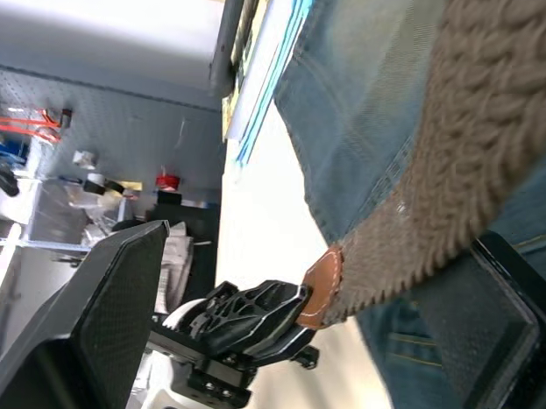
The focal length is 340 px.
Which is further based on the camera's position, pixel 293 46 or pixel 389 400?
pixel 293 46

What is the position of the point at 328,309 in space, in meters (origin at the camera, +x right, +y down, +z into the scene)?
(0.018, 0.035, 0.114)

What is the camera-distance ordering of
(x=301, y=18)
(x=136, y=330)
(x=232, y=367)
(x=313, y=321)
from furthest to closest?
(x=301, y=18)
(x=232, y=367)
(x=313, y=321)
(x=136, y=330)

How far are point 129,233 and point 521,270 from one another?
86 mm

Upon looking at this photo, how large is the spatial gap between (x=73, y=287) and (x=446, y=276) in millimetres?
77

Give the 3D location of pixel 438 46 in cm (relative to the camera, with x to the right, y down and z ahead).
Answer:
(2.9, -2.8, 6.0)

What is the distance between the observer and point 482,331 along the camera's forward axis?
0.07 meters

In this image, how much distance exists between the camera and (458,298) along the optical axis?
0.07 meters

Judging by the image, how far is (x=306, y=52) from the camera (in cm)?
34.3

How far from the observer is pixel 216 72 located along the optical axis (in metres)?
0.53

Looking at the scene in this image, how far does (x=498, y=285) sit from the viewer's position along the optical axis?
0.06 m

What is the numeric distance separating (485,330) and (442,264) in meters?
0.01

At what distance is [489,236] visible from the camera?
0.233 ft

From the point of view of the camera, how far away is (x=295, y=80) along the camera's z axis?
1.187 ft

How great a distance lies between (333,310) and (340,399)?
139 mm

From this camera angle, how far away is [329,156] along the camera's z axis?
0.27m
